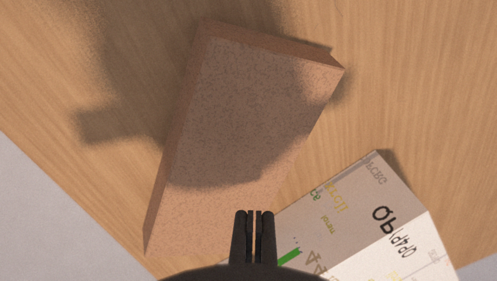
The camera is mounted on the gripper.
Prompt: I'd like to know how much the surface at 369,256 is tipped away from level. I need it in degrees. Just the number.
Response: 0

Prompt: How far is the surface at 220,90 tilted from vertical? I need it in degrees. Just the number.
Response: 90

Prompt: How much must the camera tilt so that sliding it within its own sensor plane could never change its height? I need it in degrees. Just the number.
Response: 43

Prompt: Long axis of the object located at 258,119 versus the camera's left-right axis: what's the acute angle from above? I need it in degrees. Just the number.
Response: 69

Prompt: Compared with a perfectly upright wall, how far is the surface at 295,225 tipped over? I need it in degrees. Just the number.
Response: 0

